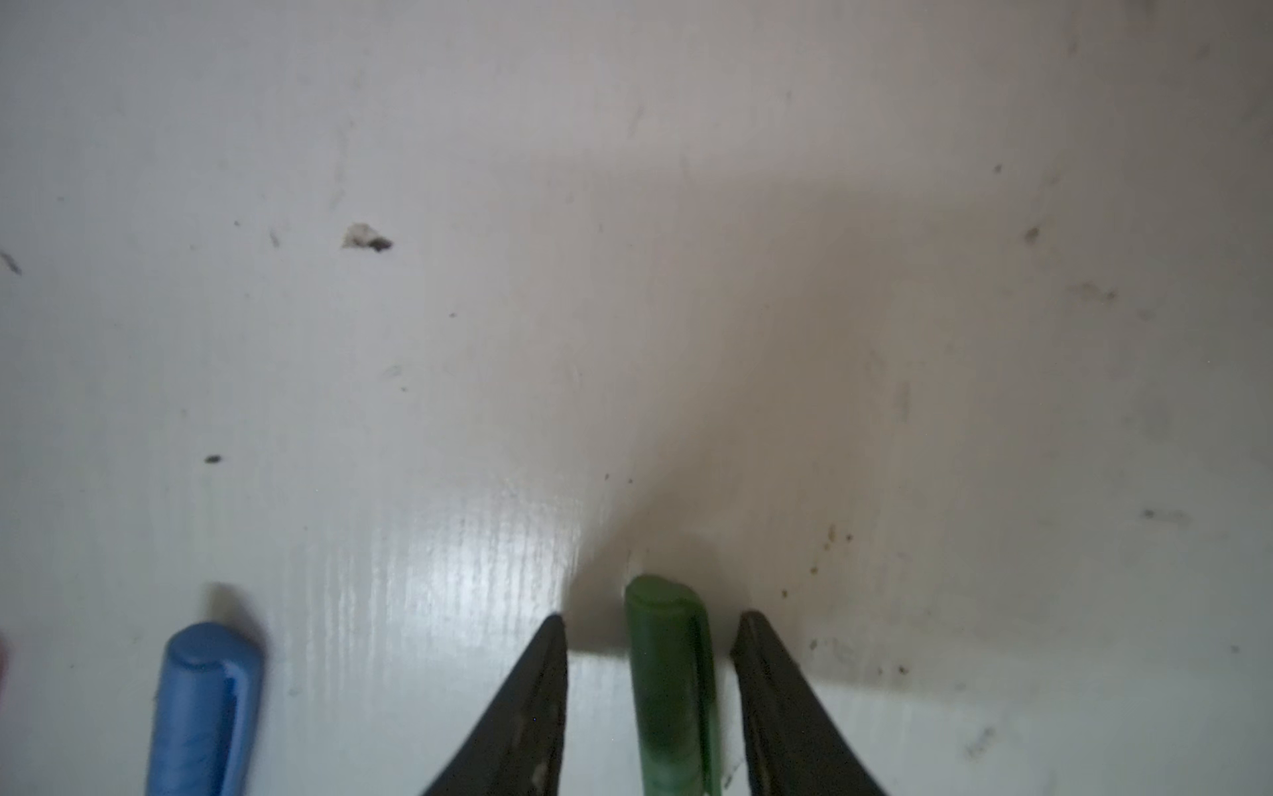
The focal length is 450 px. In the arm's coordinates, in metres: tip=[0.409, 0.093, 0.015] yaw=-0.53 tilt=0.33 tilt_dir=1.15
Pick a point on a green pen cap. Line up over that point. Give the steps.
Green pen cap: pixel (673, 672)
Spot straight below the gripper: (647, 641)
Error right in the image ≈ 0.006 m
Error up in the image ≈ -0.004 m
Image right, in the arm's axes = (cos(yaw), sin(yaw)) = (cos(-0.53), sin(-0.53)) = (0.863, -0.506)
Image up, in the arm's axes = (-sin(yaw), cos(yaw)) = (0.506, 0.863)
Move = error right * image right + error up * image up = 0.006 * (0.863, -0.506) + (-0.004) * (0.506, 0.863) = (0.003, -0.006) m
New position = tip + move = (0.409, 0.093) + (0.003, -0.006) = (0.412, 0.087) m
Length of the move = sqrt(0.003^2 + (-0.006)^2) = 0.007 m
Lined up already (within 0.02 m)? 0.007 < 0.02, so yes
